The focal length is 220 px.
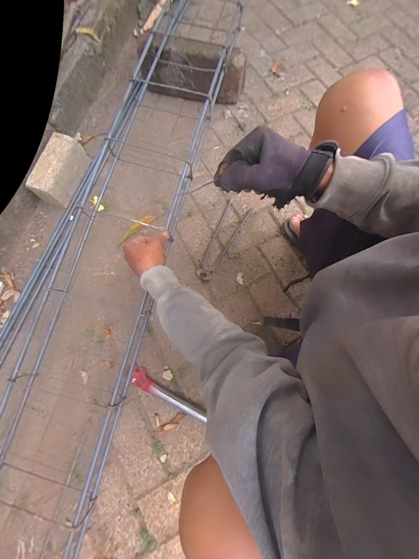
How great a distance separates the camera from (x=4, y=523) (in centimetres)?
52.7

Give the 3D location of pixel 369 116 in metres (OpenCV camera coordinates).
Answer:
(0.220, -0.223, 0.300)

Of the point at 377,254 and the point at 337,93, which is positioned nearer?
the point at 377,254

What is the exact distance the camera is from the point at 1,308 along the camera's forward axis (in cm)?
65.1

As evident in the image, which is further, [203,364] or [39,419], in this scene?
[39,419]

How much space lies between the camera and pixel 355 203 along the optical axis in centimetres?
30.0

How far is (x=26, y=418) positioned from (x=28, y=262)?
1.457ft

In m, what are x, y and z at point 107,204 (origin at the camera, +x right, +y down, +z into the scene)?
(-0.342, -0.250, 0.735)

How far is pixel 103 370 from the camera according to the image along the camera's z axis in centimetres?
61.9

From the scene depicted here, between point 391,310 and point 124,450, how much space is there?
0.679 m

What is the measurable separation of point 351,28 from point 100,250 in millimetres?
1398

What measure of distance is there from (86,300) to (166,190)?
44.5cm

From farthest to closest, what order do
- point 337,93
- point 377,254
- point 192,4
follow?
1. point 192,4
2. point 337,93
3. point 377,254

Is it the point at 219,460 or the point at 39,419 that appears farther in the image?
the point at 39,419

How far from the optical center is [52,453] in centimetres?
54.5

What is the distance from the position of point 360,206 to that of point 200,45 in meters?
0.745

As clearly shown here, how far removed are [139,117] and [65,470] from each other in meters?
1.083

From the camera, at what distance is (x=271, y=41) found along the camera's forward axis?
908 mm

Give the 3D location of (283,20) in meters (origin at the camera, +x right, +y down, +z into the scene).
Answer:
(0.315, -1.098, 0.929)

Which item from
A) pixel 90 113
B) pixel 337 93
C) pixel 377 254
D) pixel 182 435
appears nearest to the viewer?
pixel 377 254

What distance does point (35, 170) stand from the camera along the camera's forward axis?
0.638 metres

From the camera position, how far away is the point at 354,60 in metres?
0.900

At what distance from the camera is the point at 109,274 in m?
0.688
